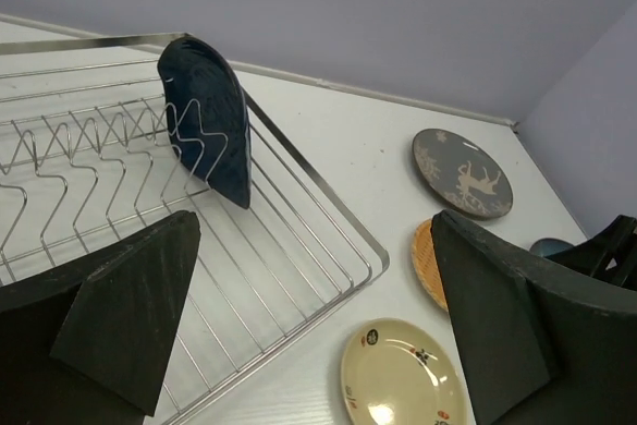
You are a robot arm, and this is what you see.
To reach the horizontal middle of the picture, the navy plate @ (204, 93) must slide right.
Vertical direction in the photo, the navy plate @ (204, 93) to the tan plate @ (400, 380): down.
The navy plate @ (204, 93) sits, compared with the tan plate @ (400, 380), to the left in the photo.
